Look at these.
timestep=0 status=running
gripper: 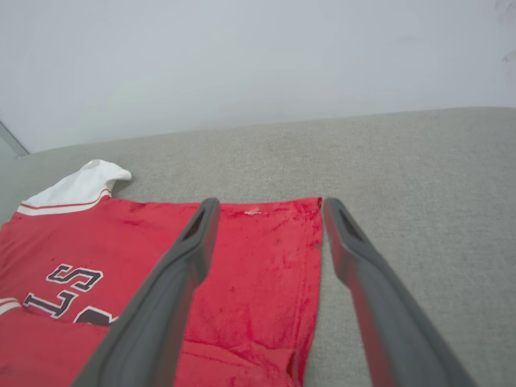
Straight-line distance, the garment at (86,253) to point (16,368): 11.9 cm.
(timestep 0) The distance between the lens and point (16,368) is 21.7 cm.
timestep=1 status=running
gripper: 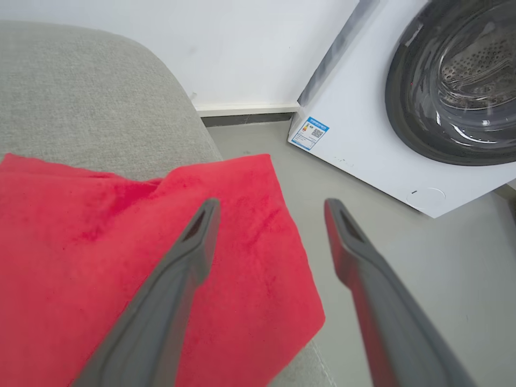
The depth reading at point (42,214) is 13.7 cm.
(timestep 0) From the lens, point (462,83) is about 51.8 cm away.
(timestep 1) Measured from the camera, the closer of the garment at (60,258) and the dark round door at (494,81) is the garment.
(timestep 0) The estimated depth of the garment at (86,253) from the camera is 30.5 cm.
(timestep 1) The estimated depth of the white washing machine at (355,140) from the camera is 74.8 cm.
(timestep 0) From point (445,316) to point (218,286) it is 18.5 cm.
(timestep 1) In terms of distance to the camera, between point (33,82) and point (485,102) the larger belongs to point (485,102).
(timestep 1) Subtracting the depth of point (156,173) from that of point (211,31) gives 29.1 cm.
